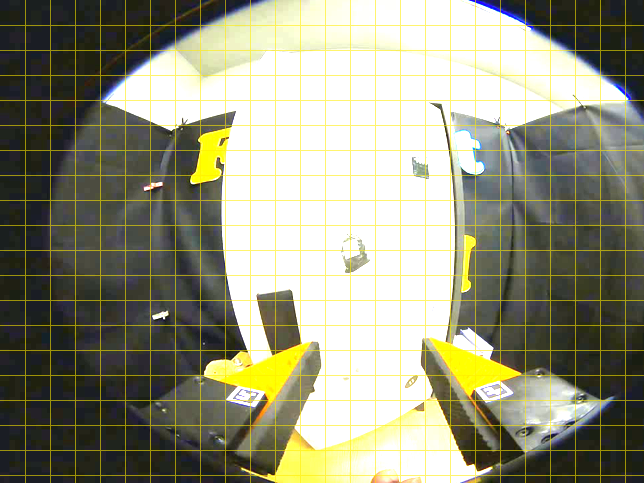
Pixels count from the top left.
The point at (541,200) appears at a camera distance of 67.7 cm.
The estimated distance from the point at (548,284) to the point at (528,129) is 100.7 cm.
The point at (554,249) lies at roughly 60.1 cm from the camera.
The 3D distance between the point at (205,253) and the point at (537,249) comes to 159.5 cm.
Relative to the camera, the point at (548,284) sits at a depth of 62.2 cm.
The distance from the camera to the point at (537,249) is 71.5 cm.
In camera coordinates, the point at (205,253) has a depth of 87.0 cm.
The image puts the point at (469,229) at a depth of 90.9 cm.
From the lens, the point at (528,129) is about 65.0 cm away.
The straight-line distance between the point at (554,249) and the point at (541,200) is 30.9 cm.
